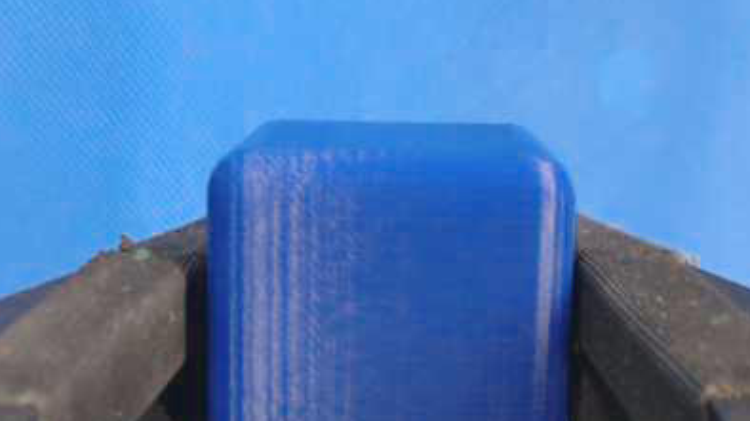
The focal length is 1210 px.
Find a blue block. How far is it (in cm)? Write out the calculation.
Position in the image: (393, 260)
Endpoints: (210, 318), (568, 326)
Apparent size = √((568 − 210)² + (326 − 318)²) = 358 px
True size ≈ 3.6 cm
Depth = focal length × true size ÷ apparent size = 1210 × 3.6 ÷ 358 = 12.2 cm
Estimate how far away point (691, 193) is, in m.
0.255
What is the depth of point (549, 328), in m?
0.122
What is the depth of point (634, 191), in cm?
25.5
